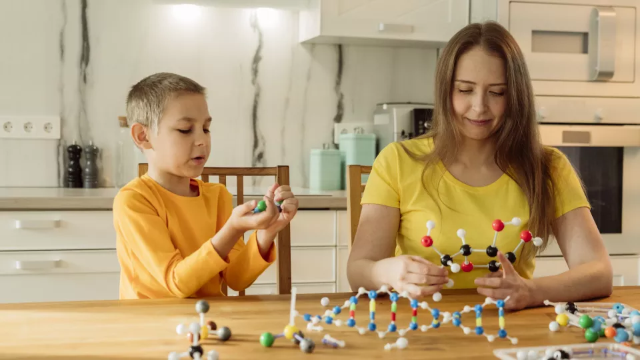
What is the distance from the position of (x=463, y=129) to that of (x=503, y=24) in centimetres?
132

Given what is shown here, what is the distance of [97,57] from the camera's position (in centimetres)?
296

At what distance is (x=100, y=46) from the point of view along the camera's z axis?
2959 millimetres

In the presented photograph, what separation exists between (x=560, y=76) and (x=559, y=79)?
0.04 ft

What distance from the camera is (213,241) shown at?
4.13 feet

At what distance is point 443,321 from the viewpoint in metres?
1.03

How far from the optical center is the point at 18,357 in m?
0.88

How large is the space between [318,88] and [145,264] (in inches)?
78.6

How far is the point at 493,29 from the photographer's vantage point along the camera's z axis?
4.95 ft

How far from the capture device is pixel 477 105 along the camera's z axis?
4.82ft

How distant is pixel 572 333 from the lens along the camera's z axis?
3.41ft

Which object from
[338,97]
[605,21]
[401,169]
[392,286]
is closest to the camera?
[392,286]

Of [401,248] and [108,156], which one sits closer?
[401,248]

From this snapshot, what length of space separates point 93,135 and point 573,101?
2.01 metres

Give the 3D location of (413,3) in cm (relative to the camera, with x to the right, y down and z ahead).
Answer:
(40, -76, 296)

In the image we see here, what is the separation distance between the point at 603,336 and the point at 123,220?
88cm

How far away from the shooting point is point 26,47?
9.46 feet

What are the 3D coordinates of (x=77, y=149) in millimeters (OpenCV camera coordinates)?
(-1024, -131, 2895)

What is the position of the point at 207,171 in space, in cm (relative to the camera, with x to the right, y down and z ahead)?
(-29, -2, 178)

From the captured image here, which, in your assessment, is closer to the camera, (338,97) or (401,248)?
(401,248)

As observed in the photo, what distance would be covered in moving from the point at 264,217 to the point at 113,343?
1.18ft

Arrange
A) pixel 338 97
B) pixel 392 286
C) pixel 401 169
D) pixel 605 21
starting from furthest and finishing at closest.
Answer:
1. pixel 338 97
2. pixel 605 21
3. pixel 401 169
4. pixel 392 286
